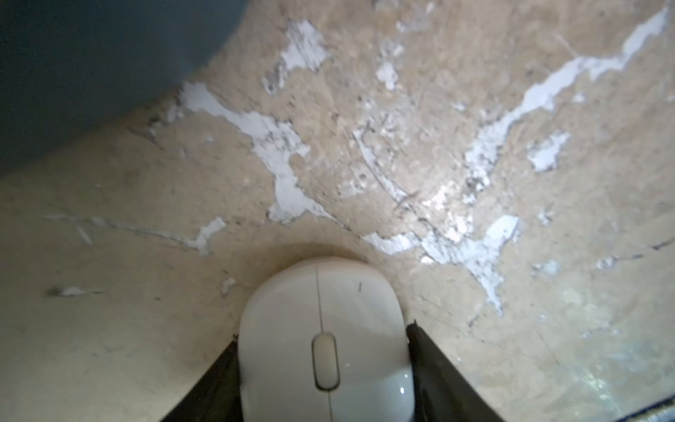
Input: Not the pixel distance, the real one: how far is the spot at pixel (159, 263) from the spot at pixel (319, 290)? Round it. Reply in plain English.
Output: 6 centimeters
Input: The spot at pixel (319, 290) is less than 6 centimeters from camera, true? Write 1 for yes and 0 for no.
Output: 0
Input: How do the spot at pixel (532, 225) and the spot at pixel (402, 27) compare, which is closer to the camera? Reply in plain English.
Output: The spot at pixel (402, 27) sits closer.
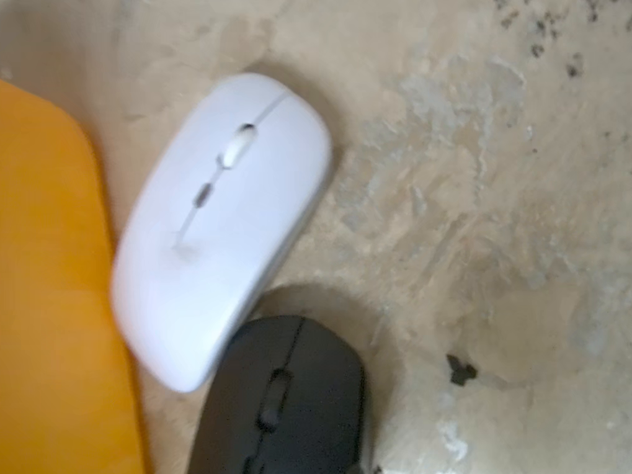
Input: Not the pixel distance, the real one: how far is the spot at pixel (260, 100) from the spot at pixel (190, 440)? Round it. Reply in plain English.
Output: 12 centimeters
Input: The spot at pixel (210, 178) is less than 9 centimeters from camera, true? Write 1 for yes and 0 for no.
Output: 0
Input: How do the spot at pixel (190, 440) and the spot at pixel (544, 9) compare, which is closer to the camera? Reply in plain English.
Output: The spot at pixel (544, 9) sits closer.
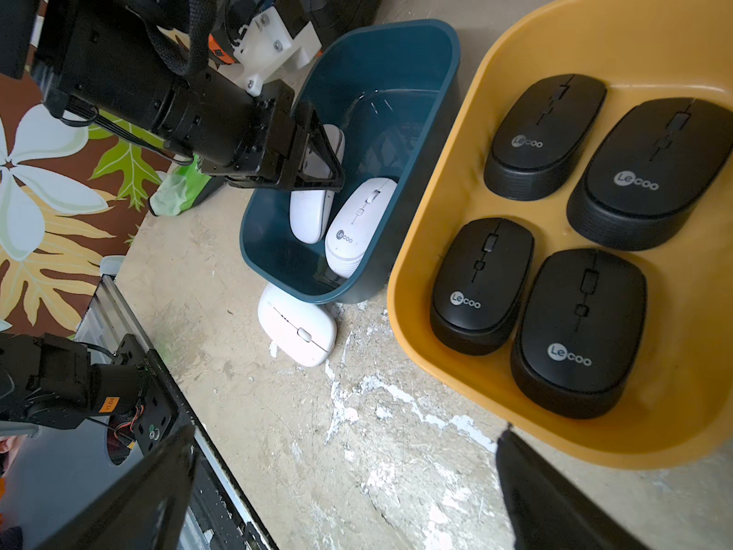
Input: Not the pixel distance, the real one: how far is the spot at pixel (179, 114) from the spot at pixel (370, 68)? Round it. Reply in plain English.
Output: 21 centimeters
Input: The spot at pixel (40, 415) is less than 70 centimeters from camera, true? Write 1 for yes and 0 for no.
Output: 1
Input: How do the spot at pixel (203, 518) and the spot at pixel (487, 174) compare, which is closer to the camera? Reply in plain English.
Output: The spot at pixel (487, 174) sits closer.
